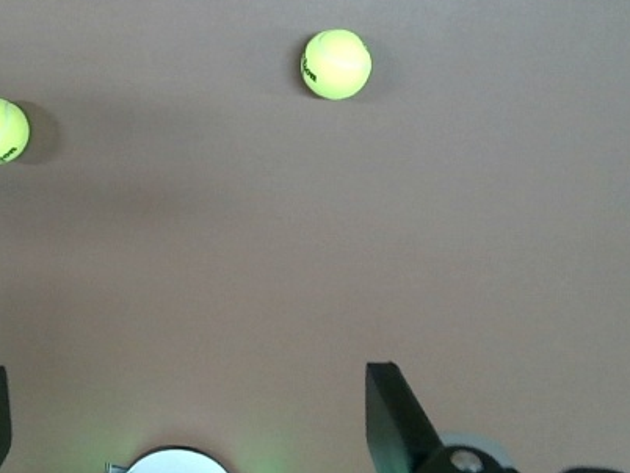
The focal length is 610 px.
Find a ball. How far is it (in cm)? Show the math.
Location: (337, 57)
Edge pixels: (301, 64), (370, 64)
Size in the image = 370 − 301 = 69 px
Real size ≈ 6.6 cm
Depth = focal length × real size ÷ size in the image = 610 × 6.6 ÷ 69 = 58.3 cm
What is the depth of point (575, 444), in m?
0.730
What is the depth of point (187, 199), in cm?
67.1
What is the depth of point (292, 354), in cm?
71.2
